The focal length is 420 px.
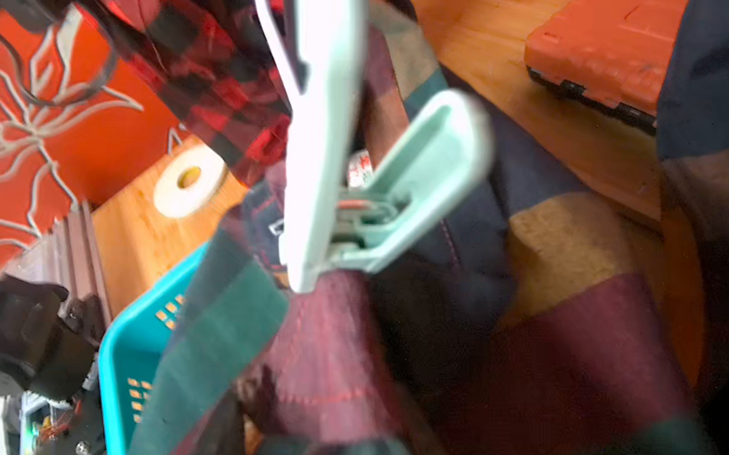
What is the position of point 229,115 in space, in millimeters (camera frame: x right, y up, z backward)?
(-159, 122, -467)

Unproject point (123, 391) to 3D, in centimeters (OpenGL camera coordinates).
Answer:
(-19.5, -12.1, -33.8)

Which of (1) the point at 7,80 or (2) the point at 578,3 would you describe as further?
(1) the point at 7,80

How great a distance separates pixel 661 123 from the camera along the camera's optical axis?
293 millimetres

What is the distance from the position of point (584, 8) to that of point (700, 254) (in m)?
0.30

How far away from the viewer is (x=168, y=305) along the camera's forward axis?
38.1 centimetres

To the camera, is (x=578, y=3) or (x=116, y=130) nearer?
(x=578, y=3)

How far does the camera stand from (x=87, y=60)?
22.47 inches

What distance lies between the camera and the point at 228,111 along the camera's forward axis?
463 millimetres

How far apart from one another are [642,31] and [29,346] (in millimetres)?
652

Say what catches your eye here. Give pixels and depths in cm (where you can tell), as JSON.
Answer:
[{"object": "tape roll", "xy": [188, 185], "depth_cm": 60.8}, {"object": "mint clothespin", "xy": [332, 124]}]

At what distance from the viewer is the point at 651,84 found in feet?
1.28

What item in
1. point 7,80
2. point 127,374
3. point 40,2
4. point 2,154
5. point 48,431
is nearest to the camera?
point 40,2

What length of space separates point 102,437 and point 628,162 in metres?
0.57

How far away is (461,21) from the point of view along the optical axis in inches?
24.25

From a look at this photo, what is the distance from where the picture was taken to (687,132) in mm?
283

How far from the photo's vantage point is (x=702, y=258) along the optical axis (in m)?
0.28

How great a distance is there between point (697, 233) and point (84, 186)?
2.567ft
